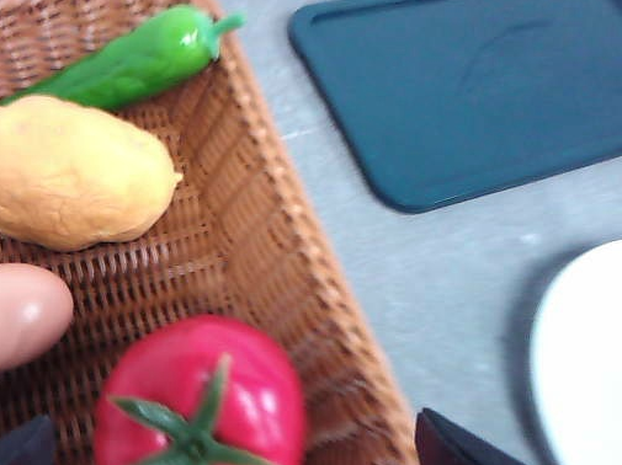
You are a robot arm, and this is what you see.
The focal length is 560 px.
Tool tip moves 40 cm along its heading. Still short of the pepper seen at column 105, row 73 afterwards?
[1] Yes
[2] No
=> 2
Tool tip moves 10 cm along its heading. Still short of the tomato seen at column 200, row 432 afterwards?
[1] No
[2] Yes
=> 1
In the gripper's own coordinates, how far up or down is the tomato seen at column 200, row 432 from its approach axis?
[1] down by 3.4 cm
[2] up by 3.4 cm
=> 1
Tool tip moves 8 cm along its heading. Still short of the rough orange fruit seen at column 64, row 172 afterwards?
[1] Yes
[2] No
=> 1
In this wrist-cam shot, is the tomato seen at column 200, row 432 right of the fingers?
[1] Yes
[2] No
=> 2
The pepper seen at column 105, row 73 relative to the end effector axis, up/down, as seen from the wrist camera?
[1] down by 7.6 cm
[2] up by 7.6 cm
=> 2
